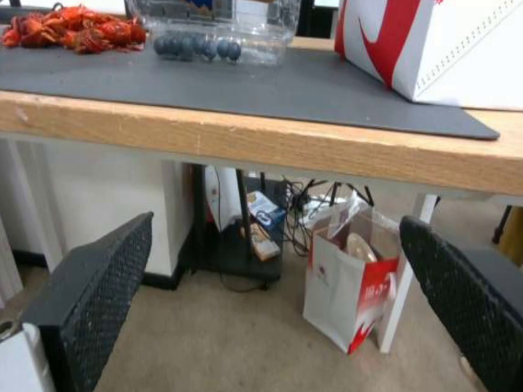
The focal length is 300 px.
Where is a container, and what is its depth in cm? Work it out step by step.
Position in the image: (225, 24)
Endpoints: (144, 25), (296, 25)
Apparent span = 296 - 144 = 152 px
Real span ≈ 20.2 cm
Distance = focal length * real span / apparent span = 300 * 20.2 / 152 = 39.9 cm
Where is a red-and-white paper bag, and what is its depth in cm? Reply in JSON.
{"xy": [450, 46], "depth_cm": 27.5}
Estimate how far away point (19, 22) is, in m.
0.439
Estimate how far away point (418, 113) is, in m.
0.270
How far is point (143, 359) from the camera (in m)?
1.044
